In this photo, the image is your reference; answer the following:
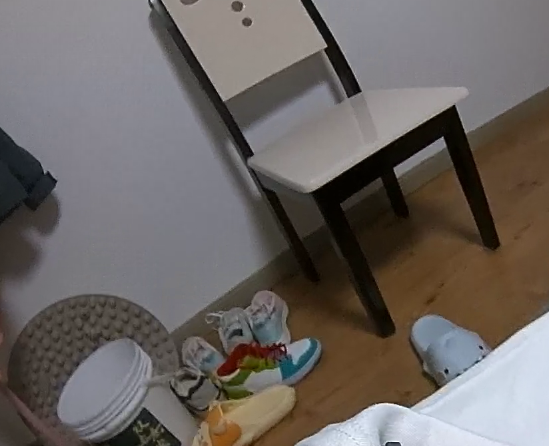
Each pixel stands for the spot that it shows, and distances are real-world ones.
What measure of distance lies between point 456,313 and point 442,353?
0.623ft

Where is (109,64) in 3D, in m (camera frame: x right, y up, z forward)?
(-0.433, 0.426, 1.213)

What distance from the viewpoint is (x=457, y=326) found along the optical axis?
0.975 m

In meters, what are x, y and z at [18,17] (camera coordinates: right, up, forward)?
(-0.662, 0.556, 1.087)

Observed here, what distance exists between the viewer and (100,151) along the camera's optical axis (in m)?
1.260

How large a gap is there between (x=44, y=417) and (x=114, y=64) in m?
0.978

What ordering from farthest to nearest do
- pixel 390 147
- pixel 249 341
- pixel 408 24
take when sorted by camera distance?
pixel 408 24 > pixel 249 341 > pixel 390 147

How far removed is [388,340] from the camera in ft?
3.561

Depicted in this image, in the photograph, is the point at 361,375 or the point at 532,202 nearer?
the point at 361,375

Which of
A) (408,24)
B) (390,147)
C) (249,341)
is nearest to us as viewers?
(390,147)

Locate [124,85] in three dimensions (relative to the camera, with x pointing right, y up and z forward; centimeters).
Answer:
(-39.5, 37.1, 124.1)

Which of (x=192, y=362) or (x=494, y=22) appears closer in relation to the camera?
(x=192, y=362)

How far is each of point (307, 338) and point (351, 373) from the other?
0.146 meters

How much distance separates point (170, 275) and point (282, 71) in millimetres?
643

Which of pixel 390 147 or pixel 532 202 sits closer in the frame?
pixel 390 147

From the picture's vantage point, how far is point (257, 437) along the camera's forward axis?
998 mm

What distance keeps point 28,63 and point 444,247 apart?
1201mm

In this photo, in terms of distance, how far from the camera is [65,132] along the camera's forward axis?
3.980 ft

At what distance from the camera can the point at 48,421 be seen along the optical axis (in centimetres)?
123.7

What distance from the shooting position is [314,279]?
1.420 metres

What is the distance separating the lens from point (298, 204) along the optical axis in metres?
1.452

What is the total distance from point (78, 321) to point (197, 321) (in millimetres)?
356

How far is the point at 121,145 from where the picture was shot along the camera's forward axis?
4.193ft
